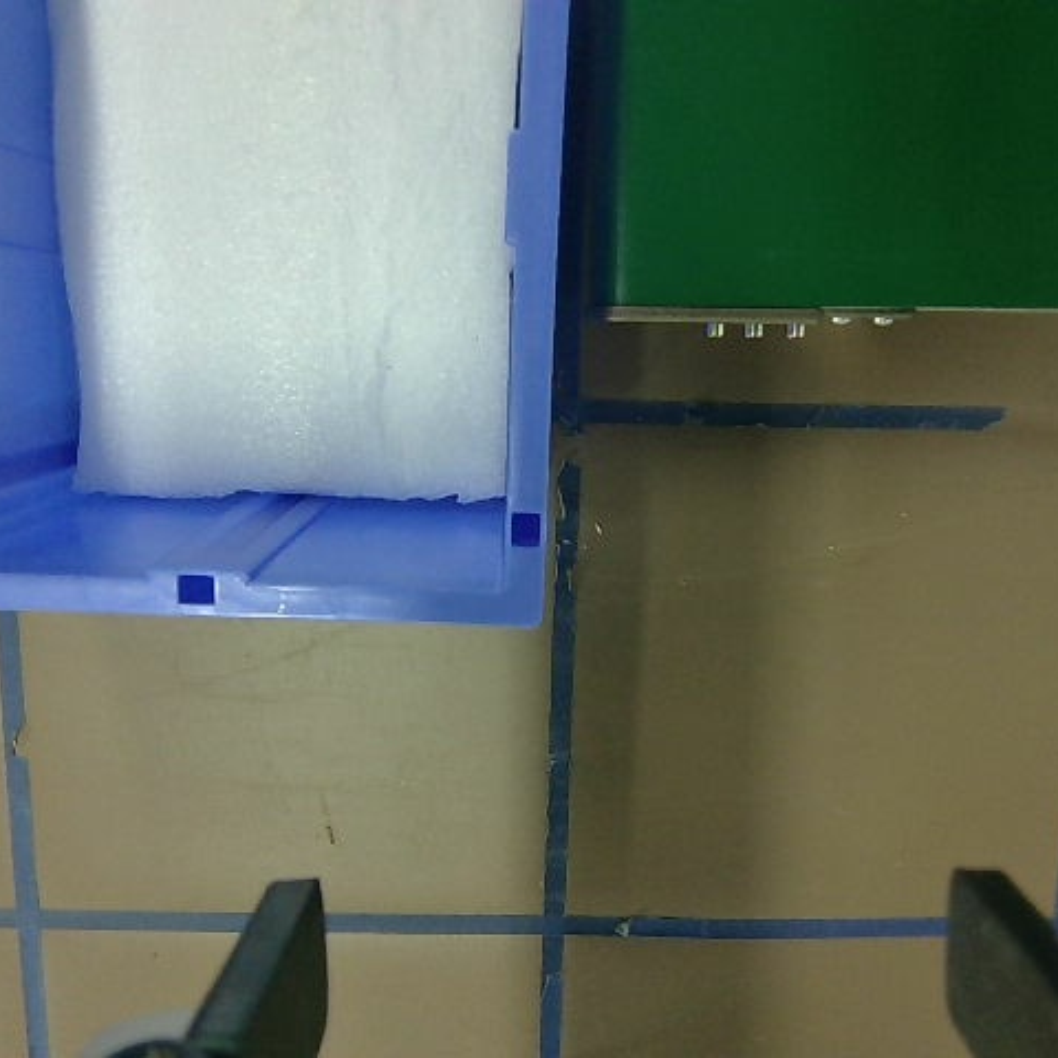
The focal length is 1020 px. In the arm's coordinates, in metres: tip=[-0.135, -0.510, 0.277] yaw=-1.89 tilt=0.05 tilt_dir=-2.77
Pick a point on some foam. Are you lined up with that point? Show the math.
Foam: pixel (285, 166)
Spot straight below the gripper: (560, 567)
Gap right in the image: about -0.099 m
Gap up in the image: about 0.160 m
Image right, in the arm's axes = (cos(yaw), sin(yaw)) = (cos(-1.89), sin(-1.89)) = (-0.314, -0.949)
Image up, in the arm's axes = (-sin(yaw), cos(yaw)) = (0.949, -0.314)
Move = gap right * image right + gap up * image up = -0.099 * (-0.314, -0.949) + 0.160 * (0.949, -0.314) = (0.183, 0.044) m
New position = tip + move = (-0.135, -0.510) + (0.183, 0.044) = (0.048, -0.466) m
Distance to move = sqrt(0.183^2 + 0.044^2) = 0.188 m
Lined up (within 0.02 m)? 0.188 >= 0.02, so no
